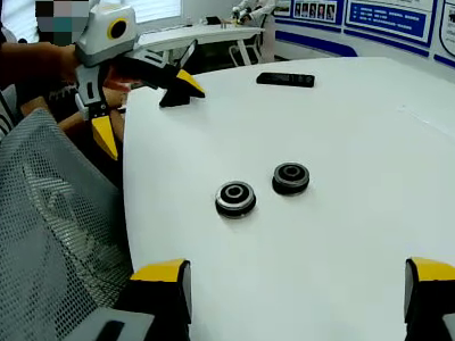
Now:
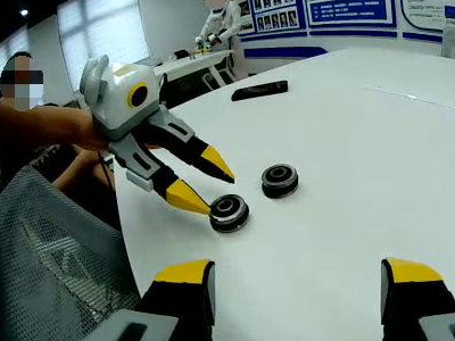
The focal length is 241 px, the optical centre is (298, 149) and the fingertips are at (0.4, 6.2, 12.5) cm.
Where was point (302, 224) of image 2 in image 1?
[306, 226]
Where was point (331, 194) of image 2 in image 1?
[338, 204]
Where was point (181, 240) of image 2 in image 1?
[184, 216]
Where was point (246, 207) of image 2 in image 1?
[254, 198]
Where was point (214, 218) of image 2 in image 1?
[220, 202]
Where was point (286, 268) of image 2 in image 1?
[283, 267]
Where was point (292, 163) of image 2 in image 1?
[306, 163]
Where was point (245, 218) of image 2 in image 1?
[251, 208]
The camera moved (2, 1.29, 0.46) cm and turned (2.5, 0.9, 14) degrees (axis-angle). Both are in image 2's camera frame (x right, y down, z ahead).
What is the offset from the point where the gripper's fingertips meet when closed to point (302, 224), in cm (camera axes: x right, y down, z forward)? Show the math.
In image 1: (306, 226)
Lens distortion: small
Without the rotation = (306, 226) rotated by (-2.5, -0.9, -14) degrees = (322, 234)
Disparity in x = 322 - 302 = 20 px
Pixels from centre = 322 - 298 = 24 px
Depth = (focal length * move right - pixels from centre * move ahead) / disparity = (241 * 2 - 24 * 0.46) / 20 = (482 - 11.04) / 20 = 470.96 / 20 = 23.5 cm
Right of the camera ≈ 0.4 cm
Down from the camera ≈ 7.6 cm
Offset = (right, down, depth) - fingertips = (0.4, 7.6, 23.5) - (0.4, 6.2, 12.5) = (0.0, 1.4, 11.0) cm
Would closing now pinch that exact spot? no
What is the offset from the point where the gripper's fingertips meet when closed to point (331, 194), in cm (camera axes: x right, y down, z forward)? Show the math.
In image 1: (338, 204)
Lens distortion: too large to triangulate
Depth ≈ 26.2 cm
Right of the camera ≈ 3.7 cm
Down from the camera ≈ 5.0 cm
Offset = (right, down, depth) - fingertips = (3.7, 5.0, 26.2) - (0.4, 6.2, 12.5) = (3.3, -1.2, 13.7) cm
Would closing now pinch that exact spot? no
